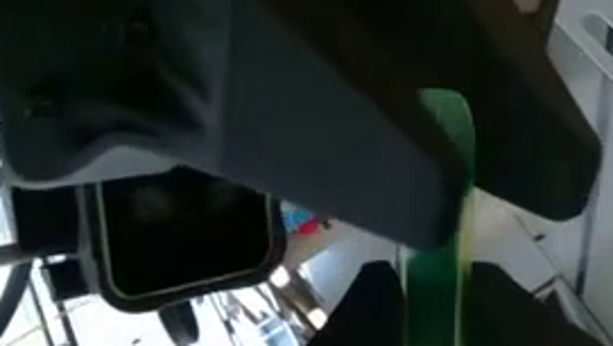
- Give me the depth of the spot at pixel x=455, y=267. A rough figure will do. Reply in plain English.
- The spot at pixel x=455, y=267 sits about 98 millimeters away.
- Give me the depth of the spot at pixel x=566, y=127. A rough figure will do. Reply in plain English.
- The spot at pixel x=566, y=127 sits about 90 millimeters away.
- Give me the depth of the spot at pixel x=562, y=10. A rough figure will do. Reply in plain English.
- The spot at pixel x=562, y=10 sits about 602 millimeters away.
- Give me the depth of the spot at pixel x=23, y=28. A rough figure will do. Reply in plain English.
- The spot at pixel x=23, y=28 sits about 112 millimeters away.
